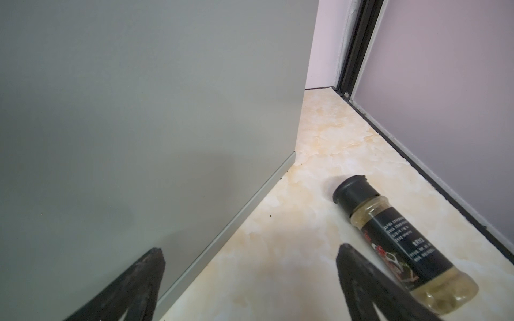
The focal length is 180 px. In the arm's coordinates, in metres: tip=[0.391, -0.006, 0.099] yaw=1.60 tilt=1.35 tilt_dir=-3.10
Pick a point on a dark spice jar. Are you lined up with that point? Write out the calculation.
Dark spice jar: pixel (439, 285)
Going straight down, the gripper lands at: (253, 302)
Error right in the image ≈ 0.132 m
Error up in the image ≈ -0.001 m
Image right, in the arm's axes = (cos(yaw), sin(yaw)) = (cos(1.60), sin(1.60)) = (-0.029, 1.000)
Image up, in the arm's axes = (-sin(yaw), cos(yaw)) = (-1.000, -0.029)
Move = error right × image right + error up × image up = 0.132 × (-0.029, 1.000) + (-0.001) × (-1.000, -0.029) = (-0.003, 0.132) m
Target = tip + move = (0.391, -0.006) + (-0.003, 0.132) = (0.388, 0.126) m
Length of the move = √((-0.003)² + 0.132²) = 0.132 m
Lined up (within 0.02 m)? 0.132 ≥ 0.02, so no
